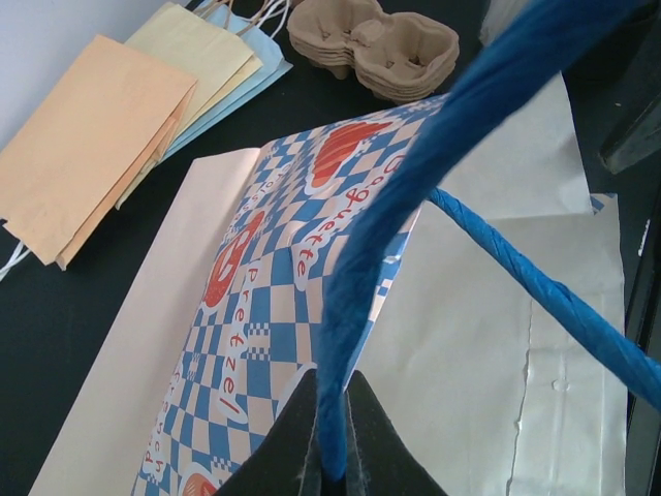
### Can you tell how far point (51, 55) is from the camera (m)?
It's about 0.532 metres away.

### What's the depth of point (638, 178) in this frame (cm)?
I'd estimate 41.4 centimetres.

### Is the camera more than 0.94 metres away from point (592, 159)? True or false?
False.

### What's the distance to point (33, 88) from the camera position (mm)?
It's 529 millimetres away.

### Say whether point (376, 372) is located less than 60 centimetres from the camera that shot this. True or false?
True.

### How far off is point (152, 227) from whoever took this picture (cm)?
About 47.0 centimetres from the camera.

